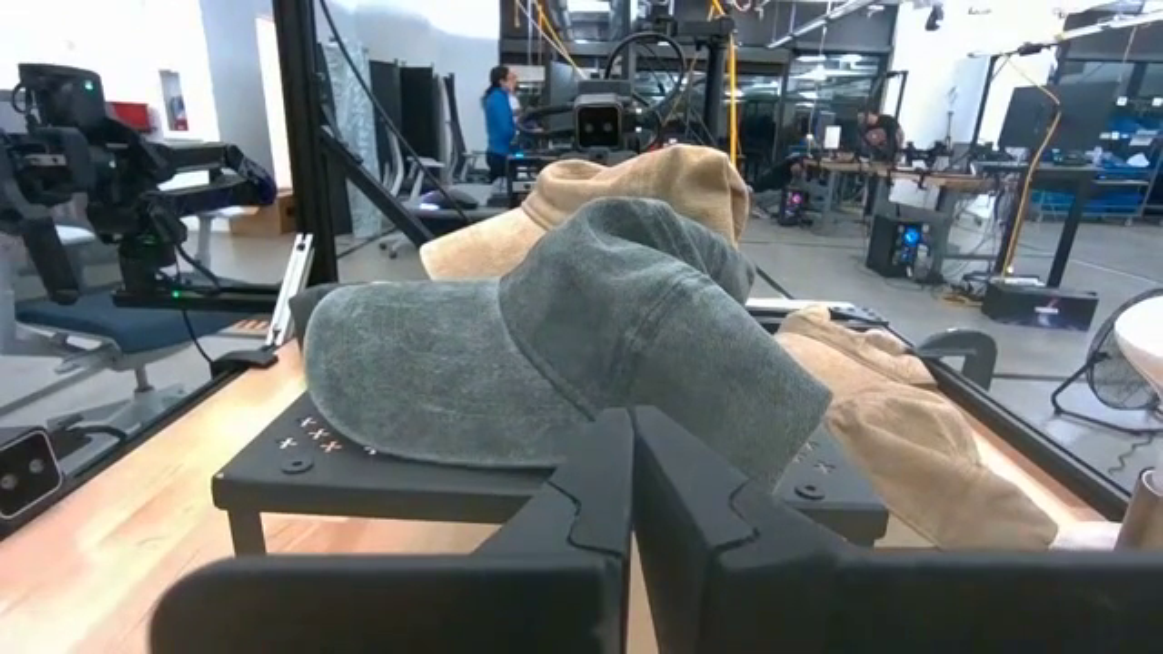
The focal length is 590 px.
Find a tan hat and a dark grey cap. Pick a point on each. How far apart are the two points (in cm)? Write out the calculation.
Tan hat: at (684, 175), depth ~ 30.7 cm
Dark grey cap: at (466, 369), depth ~ 21.3 cm
Difference across the image ~ 13.5 cm
Depth difference = 30.7 - 21.3 = 9.4 cm
Total distance = sqrt(difference across the image**2 + depth difference**2) = sqrt(13.5**2 + 9.4**2) = 16.5 cm
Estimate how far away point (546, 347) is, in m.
0.208
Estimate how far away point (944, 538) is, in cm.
36.0
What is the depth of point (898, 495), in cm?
37.3
